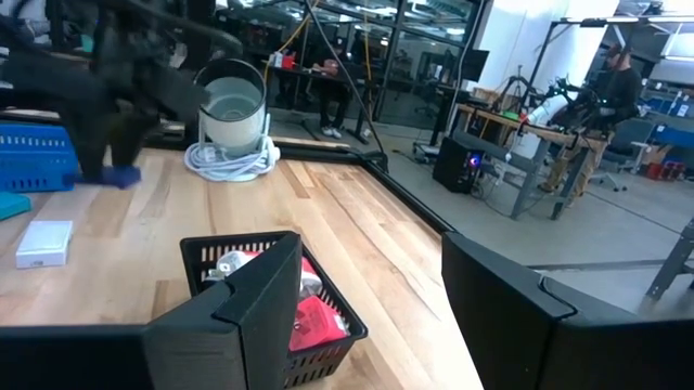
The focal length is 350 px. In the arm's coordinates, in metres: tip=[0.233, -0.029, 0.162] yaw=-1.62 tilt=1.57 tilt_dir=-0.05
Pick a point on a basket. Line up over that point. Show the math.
Basket: pixel (315, 362)
Spot straight below the gripper: below the picture
Gap right in the picture ~ -0.008 m
Gap up in the picture ~ 0.101 m
Picture right, in the arm's axes = (cos(yaw), sin(yaw)) = (cos(-1.62), sin(-1.62)) = (-0.049, -0.999)
Picture up, in the arm's axes = (-sin(yaw), cos(yaw)) = (0.999, -0.049)
Move = gap right * picture right + gap up * picture up = -0.008 * (-0.049, -0.999) + 0.101 * (0.999, -0.049) = (0.101, 0.003) m
Goal = tip + move = (0.233, -0.029) + (0.101, 0.003) = (0.334, -0.026) m
Length of the move = sqrt(0.101**2 + 0.003**2) = 0.101 m
Lined up to begin with (within 0.02 m)? 0.101 >= 0.02, so no
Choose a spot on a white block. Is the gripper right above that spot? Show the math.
White block: pixel (41, 250)
Spot straight below the gripper: below the picture
Gap right in the picture ~ -0.270 m
Gap up in the picture ~ 0.187 m
Picture right, in the arm's axes = (cos(yaw), sin(yaw)) = (cos(-1.62), sin(-1.62)) = (-0.049, -0.999)
Picture up, in the arm's axes = (-sin(yaw), cos(yaw)) = (0.999, -0.049)
Move = gap right * picture right + gap up * picture up = -0.270 * (-0.049, -0.999) + 0.187 * (0.999, -0.049) = (0.200, 0.261) m
Goal = tip + move = (0.233, -0.029) + (0.200, 0.261) = (0.433, 0.232) m
Length of the move = sqrt(0.200**2 + 0.261**2) = 0.329 m
Lined up (within 0.02 m)? 0.329 >= 0.02, so no
